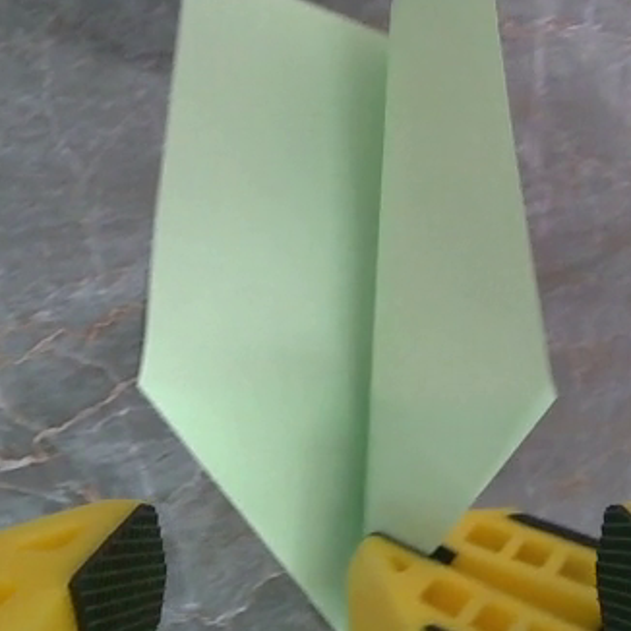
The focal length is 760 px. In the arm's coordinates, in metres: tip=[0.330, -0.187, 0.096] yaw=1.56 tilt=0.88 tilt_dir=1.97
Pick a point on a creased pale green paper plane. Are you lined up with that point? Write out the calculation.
Creased pale green paper plane: pixel (347, 353)
Spot straight below the gripper: (66, 392)
Error right in the picture ≈ 0.078 m
Error up in the picture ≈ -0.008 m, after correcting for the viewing angle (in raw pixels, the point is above the landing spot)
Picture right, in the arm's axes = (cos(yaw), sin(yaw)) = (cos(1.56), sin(1.56)) = (0.011, 1.000)
Picture up, in the arm's axes = (-sin(yaw), cos(yaw)) = (-1.000, 0.011)
Move = error right * picture right + error up * picture up = 0.078 * (0.011, 1.000) + (-0.008) * (-1.000, 0.011) = (0.009, 0.078) m
New position = tip + move = (0.330, -0.187) + (0.009, 0.078) = (0.339, -0.109) m
Length of the move = sqrt(0.009^2 + 0.078^2) = 0.079 m
Lined up (within 0.02 m)? 0.079 >= 0.02, so no
